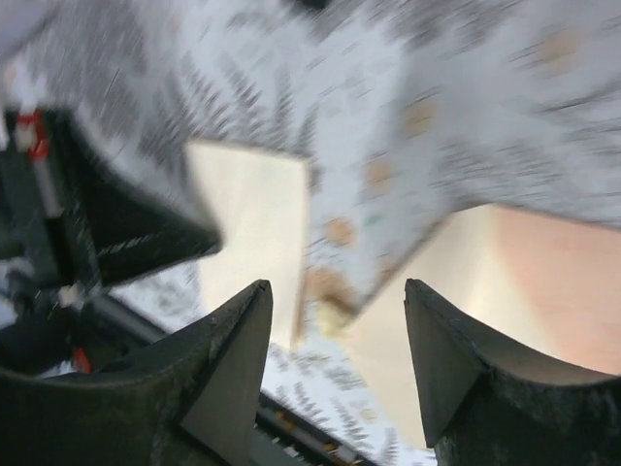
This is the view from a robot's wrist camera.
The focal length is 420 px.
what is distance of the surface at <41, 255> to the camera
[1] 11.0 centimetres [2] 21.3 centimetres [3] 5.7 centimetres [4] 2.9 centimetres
2
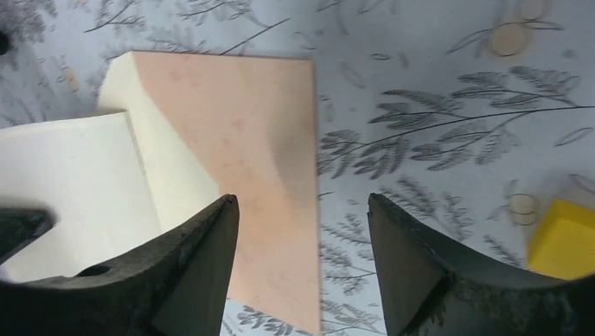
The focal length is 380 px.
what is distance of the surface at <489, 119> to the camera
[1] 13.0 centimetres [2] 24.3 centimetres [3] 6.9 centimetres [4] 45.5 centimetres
1
